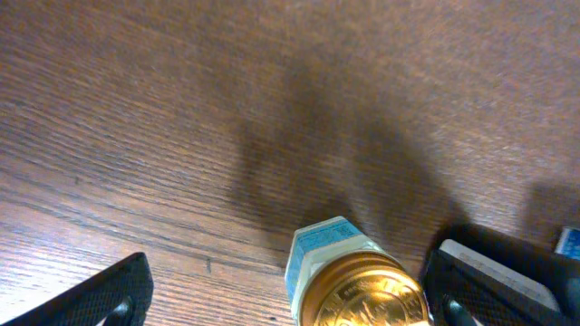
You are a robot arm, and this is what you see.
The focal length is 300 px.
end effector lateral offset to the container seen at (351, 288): 1.8 centimetres right.
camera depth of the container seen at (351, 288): 8.5 centimetres.
